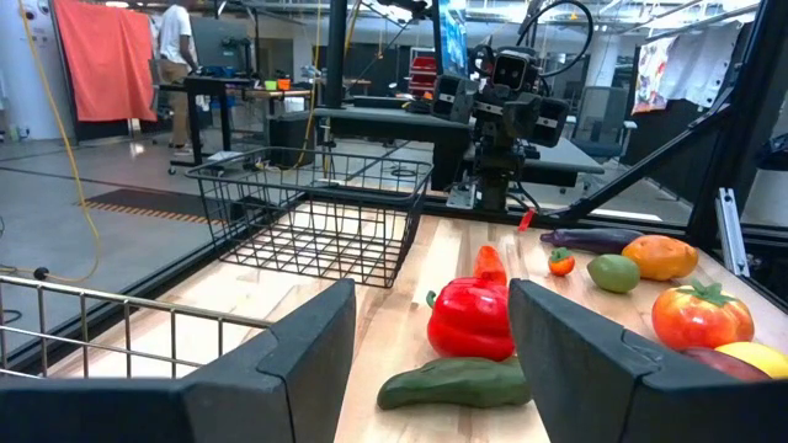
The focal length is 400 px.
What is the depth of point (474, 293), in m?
0.351
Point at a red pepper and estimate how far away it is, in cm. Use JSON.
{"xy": [469, 332], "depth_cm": 33.8}
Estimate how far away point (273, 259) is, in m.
0.548
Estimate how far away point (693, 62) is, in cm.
422.6
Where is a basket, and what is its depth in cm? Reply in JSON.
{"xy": [349, 198], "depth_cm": 78.7}
